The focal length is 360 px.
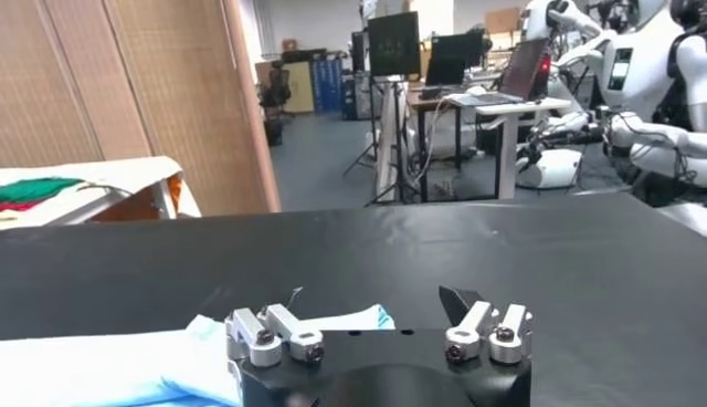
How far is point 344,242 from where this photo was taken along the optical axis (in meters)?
0.548

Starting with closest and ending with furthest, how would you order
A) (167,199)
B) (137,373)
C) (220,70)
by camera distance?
(137,373) < (167,199) < (220,70)

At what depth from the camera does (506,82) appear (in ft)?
6.063

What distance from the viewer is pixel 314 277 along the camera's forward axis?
0.464 metres

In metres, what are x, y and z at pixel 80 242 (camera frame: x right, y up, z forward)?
(-0.503, -0.069, 0.650)

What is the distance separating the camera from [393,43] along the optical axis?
207.2cm

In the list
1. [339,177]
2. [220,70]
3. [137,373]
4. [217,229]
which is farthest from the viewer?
[339,177]

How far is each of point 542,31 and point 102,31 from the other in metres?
2.265

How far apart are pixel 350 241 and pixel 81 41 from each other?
5.938ft

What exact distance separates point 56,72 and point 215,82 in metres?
0.705

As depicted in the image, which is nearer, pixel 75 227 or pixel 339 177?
pixel 75 227

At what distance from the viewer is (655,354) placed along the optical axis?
0.300 metres

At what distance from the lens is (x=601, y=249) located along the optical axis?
1.510 ft

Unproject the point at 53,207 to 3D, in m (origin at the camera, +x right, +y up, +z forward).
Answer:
(-0.741, -0.006, 0.873)

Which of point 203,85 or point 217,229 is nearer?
point 217,229

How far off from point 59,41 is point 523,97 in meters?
2.107

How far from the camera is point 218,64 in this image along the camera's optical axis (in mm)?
1758

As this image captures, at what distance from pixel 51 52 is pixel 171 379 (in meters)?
2.013

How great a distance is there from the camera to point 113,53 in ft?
5.346

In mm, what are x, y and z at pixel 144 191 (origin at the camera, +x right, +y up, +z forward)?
(-747, 45, 1258)

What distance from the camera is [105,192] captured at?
100.4cm

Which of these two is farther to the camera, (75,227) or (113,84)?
(113,84)

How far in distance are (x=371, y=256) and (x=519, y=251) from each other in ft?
0.645
